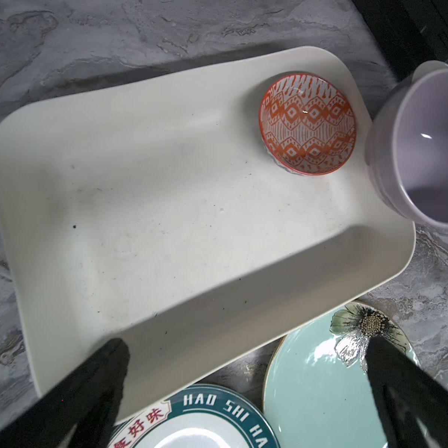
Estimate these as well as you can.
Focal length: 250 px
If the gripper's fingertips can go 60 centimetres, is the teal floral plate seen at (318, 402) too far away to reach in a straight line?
no

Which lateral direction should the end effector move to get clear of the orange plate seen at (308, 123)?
left

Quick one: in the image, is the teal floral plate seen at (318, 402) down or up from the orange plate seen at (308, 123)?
down

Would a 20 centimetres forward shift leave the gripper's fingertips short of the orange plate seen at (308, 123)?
yes

